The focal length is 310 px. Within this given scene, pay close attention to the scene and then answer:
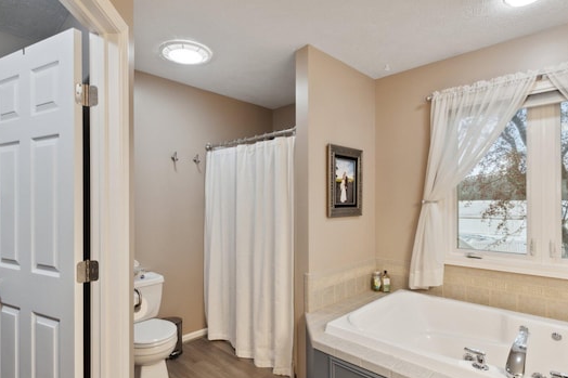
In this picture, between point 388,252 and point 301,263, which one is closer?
point 301,263

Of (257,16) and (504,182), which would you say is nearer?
(257,16)

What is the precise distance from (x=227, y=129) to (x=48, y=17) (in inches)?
68.3

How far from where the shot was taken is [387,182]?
2.88m

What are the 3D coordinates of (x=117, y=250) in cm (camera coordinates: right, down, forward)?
(-72, 27, 132)

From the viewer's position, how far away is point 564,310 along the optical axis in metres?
2.08

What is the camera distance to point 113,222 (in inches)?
52.2

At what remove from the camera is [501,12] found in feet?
6.50

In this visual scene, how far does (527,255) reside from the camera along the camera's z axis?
2268mm

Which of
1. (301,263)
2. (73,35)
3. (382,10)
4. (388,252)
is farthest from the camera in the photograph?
(388,252)

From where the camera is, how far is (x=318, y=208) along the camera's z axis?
2343 mm

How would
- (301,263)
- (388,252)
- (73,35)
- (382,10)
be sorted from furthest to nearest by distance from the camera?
1. (388,252)
2. (301,263)
3. (382,10)
4. (73,35)

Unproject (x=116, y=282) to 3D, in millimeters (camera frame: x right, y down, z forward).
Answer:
(-723, 403, 1305)

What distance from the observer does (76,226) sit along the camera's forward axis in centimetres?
128

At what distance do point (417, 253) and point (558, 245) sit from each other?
871 mm

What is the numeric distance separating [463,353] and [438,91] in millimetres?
1967

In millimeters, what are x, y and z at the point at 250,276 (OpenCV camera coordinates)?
(-300, 795, 2776)

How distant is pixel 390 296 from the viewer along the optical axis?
8.15ft

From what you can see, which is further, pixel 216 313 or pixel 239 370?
pixel 216 313

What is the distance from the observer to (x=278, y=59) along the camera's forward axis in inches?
99.0

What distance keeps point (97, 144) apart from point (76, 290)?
63 cm

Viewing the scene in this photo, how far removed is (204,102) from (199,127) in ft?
0.85

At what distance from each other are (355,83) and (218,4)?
4.43 feet
